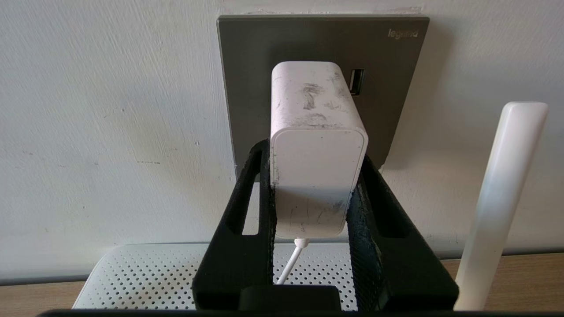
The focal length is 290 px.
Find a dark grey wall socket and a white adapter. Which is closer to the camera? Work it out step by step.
Dark grey wall socket: pixel (371, 43), depth ~ 12.3 cm
White adapter: pixel (318, 133), depth ~ 8.7 cm
Comparison: 8.7 < 12.3
Closer: white adapter
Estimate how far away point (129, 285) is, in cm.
19.2
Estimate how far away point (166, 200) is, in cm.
18.7
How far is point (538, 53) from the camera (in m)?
0.143
